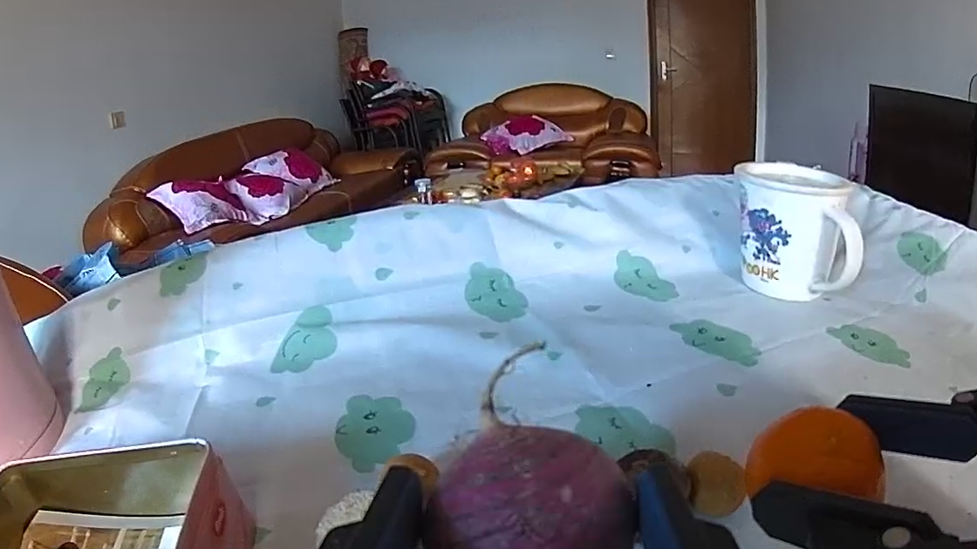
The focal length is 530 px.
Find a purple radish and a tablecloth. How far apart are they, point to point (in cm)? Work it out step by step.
Purple radish: pixel (531, 523), depth ≈ 10.2 cm
Tablecloth: pixel (457, 270), depth ≈ 41.5 cm
Difference in the image plane ≈ 10.8 cm
Depth difference = 41.5 - 10.2 = 31.3 cm
Total distance = √(difference in the image plane² + depth difference²) = √(10.8² + 31.3²) = 33.1 cm
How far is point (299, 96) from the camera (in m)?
3.520
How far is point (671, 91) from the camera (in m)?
3.861
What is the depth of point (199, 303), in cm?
35.8
